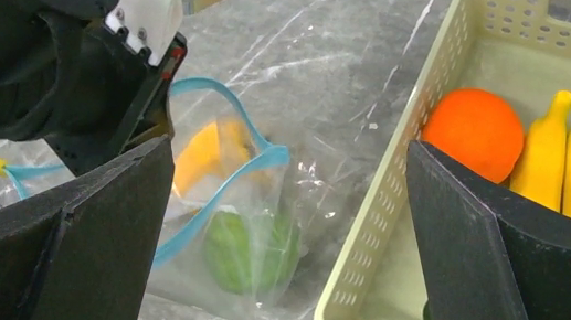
[request] In a left-to-right mirrored copy of this picture, which half holds the part of the basket at (538, 38): right or left?
[reply] left
[request] If a hand at the photo's centre retreats from the orange ball, does it go right or left?
[reply] left
[request] Which direction, right or left, would you tug the orange ball to get it nearer the middle of the image?
[reply] left
